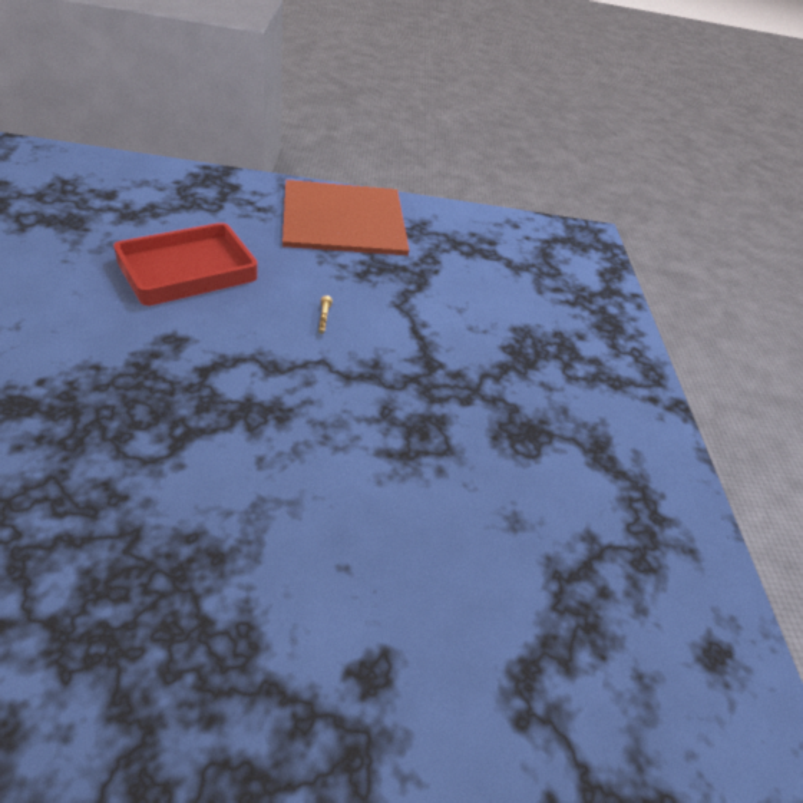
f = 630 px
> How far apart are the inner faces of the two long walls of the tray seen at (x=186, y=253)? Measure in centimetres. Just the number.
5.0
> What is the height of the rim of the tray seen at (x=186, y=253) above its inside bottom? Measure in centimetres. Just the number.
0.9
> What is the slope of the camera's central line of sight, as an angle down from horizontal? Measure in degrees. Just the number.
45
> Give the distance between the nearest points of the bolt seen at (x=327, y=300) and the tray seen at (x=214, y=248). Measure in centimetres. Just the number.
4.7
